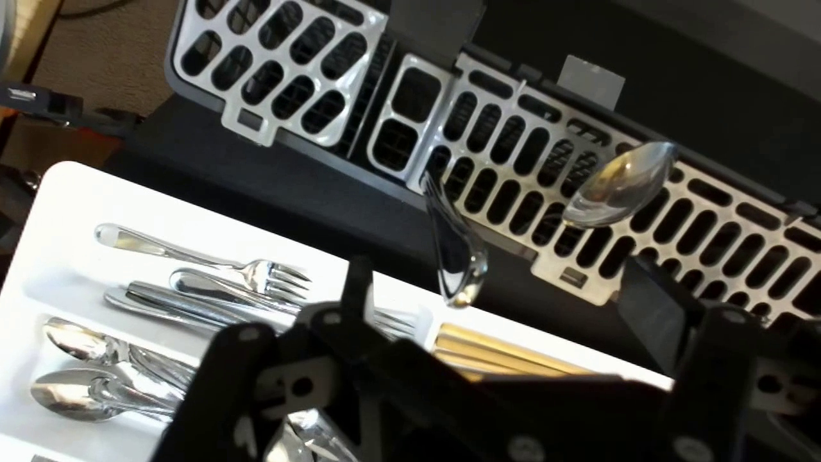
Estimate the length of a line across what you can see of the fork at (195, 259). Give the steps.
True span ≈ 16.2 cm
Opposite edges: (95, 236), (306, 286)
Span in the image = √((306 − 95)² + (286 − 236)²) = 217 px
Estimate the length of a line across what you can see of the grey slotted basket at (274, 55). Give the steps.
True span ≈ 9.2 cm
Opposite edges: (176, 73), (365, 73)
Span in the image = 365 − 176 = 189 px
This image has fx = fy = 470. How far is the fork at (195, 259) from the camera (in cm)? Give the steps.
Depth = focal length × true span / span in the image = 470 × 16.2 / 217 = 35.1 cm
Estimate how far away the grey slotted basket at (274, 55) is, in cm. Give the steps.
Depth = focal length × true span / span in the image = 470 × 9.2 / 189 = 22.9 cm
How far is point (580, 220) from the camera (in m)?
0.200
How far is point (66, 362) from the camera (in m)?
0.347
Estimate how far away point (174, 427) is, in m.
0.082
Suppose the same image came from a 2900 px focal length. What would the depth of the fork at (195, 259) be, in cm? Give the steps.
Depth = focal length × true span / span in the image = 2900 × 16.2 / 217 = 216.5 cm
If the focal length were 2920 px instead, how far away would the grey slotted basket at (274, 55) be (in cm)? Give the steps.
Depth = focal length × true span / span in the image = 2920 × 9.2 / 189 = 142.1 cm
